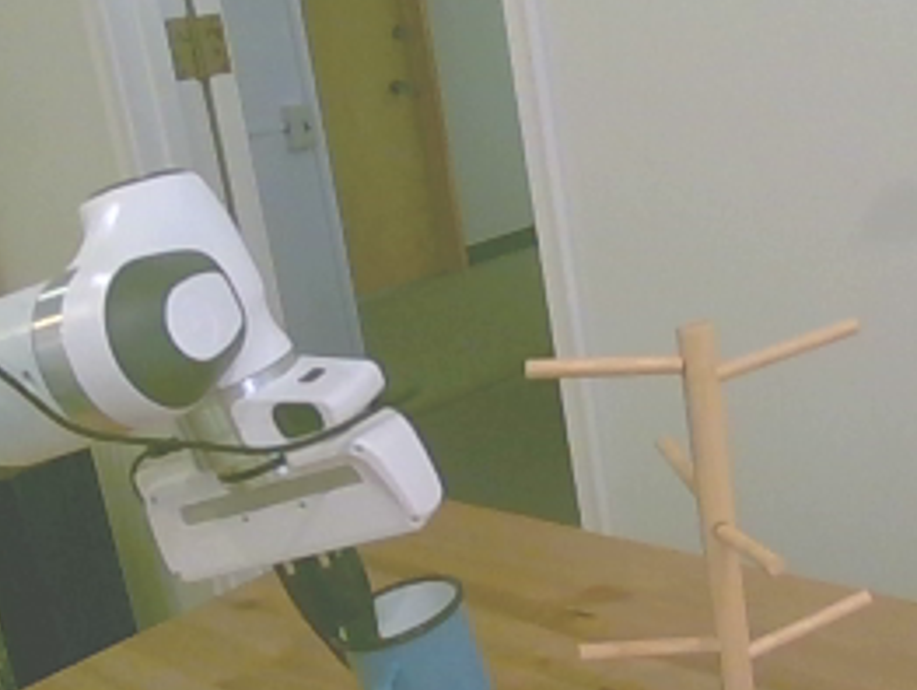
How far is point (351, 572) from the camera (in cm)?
88.8
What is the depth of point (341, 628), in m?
0.901
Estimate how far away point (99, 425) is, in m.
0.742
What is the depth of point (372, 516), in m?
0.847
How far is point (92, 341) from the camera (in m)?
0.714
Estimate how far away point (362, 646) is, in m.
0.897
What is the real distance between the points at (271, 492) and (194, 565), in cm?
8.6
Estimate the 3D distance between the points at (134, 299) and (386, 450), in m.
0.176
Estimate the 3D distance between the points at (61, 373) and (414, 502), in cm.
21.6
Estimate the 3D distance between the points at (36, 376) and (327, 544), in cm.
21.5
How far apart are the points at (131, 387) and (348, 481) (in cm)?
16.3
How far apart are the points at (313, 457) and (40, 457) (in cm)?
15.2
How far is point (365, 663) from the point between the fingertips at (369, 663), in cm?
1.5
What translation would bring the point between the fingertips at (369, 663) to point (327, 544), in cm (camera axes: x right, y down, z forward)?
-1.7, -8.6, -4.9
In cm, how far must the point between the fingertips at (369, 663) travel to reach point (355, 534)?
11.1
